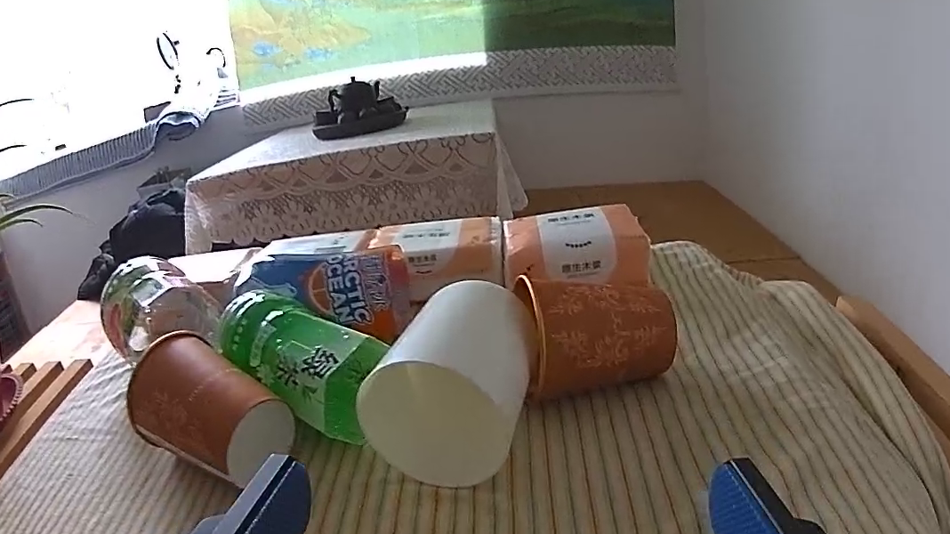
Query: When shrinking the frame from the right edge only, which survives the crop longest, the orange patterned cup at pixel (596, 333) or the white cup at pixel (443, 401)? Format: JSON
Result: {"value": "the white cup"}
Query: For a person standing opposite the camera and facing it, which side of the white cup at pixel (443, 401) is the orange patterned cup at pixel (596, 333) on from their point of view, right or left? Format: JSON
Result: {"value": "left"}
